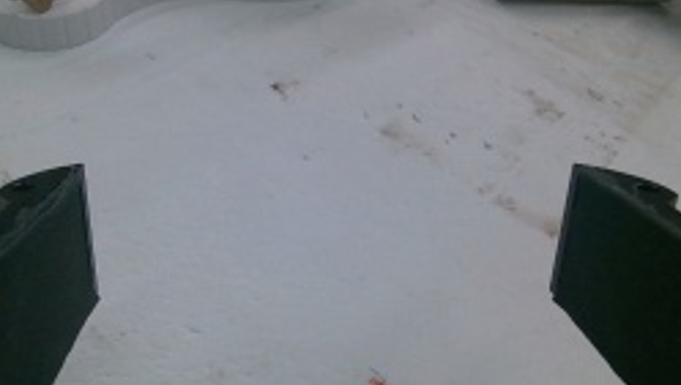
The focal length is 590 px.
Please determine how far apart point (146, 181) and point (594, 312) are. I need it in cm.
14.5 centimetres

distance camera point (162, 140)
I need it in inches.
It's 8.4 inches away.

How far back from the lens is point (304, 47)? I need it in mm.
Its depth is about 275 millimetres.

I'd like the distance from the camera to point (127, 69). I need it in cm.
About 24.0 centimetres from the camera.

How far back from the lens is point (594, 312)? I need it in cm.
10.1 centimetres or so.

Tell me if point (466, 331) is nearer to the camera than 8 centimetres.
No

